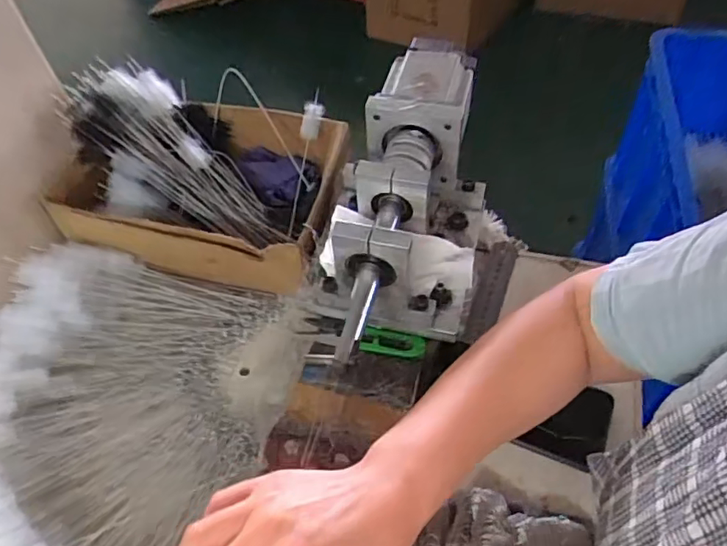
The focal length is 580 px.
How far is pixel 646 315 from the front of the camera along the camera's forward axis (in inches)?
13.00

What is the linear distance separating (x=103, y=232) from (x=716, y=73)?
2.694 feet

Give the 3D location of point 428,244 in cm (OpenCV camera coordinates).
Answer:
(5.7, -2.5, 50.4)

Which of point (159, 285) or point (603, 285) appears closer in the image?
point (603, 285)

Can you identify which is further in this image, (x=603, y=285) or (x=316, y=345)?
(x=316, y=345)

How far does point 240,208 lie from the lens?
2.067 feet

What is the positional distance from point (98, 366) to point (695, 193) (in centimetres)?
85.6

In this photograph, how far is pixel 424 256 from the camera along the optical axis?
51.1 centimetres

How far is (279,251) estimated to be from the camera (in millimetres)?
544

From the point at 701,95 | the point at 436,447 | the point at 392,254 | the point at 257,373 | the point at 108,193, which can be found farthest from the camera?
the point at 701,95

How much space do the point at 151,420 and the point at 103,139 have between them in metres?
0.296

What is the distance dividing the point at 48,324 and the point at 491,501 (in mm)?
427

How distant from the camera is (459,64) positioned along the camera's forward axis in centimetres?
55.2

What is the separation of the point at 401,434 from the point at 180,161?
1.402 ft

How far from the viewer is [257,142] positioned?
69.3 cm

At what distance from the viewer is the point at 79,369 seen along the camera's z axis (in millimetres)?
531

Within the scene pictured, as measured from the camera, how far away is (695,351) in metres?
0.308

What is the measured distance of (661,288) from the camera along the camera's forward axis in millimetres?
327

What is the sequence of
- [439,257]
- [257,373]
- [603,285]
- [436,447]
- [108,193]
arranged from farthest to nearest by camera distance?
[108,193] → [257,373] → [439,257] → [603,285] → [436,447]

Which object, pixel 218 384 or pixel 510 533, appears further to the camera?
pixel 218 384

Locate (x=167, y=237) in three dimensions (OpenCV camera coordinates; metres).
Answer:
(-0.191, -0.035, 0.562)

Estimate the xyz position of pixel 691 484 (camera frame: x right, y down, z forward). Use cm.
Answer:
(15.3, 9.9, 27.0)

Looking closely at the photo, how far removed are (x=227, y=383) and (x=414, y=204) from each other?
9.84 inches
